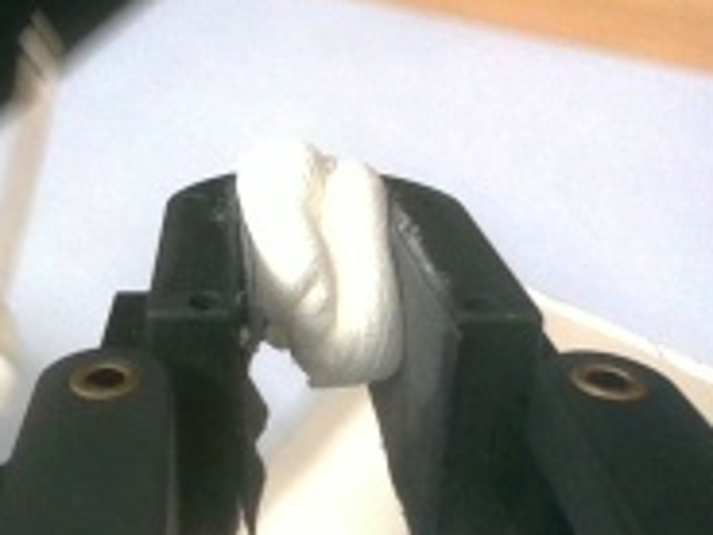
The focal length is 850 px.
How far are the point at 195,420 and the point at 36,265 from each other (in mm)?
351

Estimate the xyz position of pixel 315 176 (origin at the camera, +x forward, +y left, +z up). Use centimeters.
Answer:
(10.7, 0.5, 1.2)

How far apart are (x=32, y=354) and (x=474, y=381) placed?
322 mm

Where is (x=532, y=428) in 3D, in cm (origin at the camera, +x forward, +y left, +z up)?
(7.9, -1.5, -1.4)

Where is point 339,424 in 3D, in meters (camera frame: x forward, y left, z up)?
(0.296, 0.007, -0.053)

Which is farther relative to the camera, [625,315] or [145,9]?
[145,9]

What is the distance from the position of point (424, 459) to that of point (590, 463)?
0.025 m

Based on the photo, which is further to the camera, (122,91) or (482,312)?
(122,91)

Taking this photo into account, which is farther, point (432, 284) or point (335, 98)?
point (335, 98)

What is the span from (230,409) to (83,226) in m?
0.354

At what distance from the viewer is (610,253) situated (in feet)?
1.052

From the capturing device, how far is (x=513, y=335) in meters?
0.079

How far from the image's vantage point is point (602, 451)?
6.7 centimetres

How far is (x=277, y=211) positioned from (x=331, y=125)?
316mm

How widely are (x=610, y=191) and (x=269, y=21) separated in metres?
0.238

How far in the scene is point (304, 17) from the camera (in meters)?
0.477

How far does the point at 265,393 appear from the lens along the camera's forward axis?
1.044 ft

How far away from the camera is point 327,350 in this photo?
0.309ft

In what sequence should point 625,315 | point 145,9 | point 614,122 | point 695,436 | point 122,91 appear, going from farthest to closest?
1. point 145,9
2. point 122,91
3. point 614,122
4. point 625,315
5. point 695,436

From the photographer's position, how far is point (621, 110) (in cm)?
36.5

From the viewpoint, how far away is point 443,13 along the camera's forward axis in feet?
1.550

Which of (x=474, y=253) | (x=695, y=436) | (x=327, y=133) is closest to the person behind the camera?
(x=695, y=436)

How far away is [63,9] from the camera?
1.013 m
